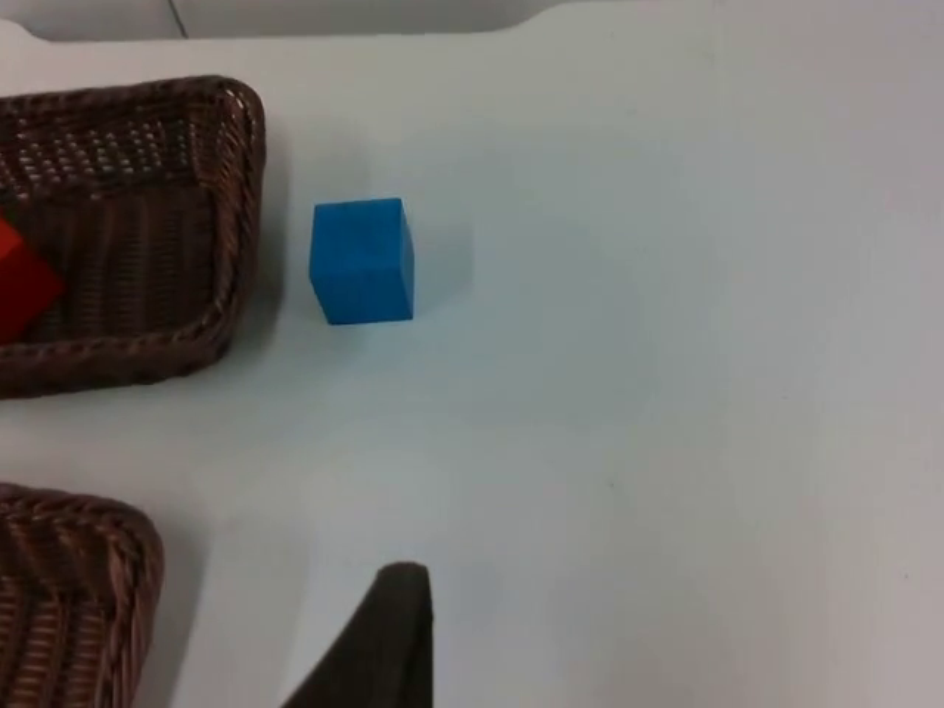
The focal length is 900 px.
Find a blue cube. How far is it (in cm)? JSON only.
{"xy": [362, 247], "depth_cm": 48.0}
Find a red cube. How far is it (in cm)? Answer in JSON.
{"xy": [31, 286], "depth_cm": 50.0}
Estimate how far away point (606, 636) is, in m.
0.41
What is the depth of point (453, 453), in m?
0.47
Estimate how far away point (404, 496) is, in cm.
45.7
